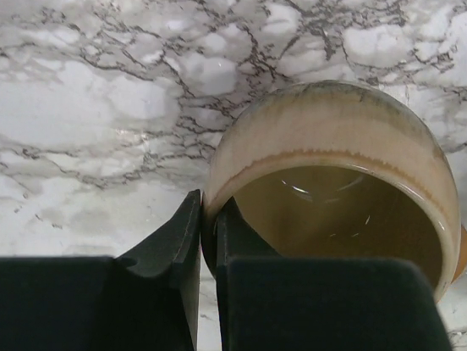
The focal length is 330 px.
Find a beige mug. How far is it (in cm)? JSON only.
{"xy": [324, 185], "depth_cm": 16.7}
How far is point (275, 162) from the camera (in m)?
0.105
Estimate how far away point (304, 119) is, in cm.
11.0
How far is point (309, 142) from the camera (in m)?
0.103
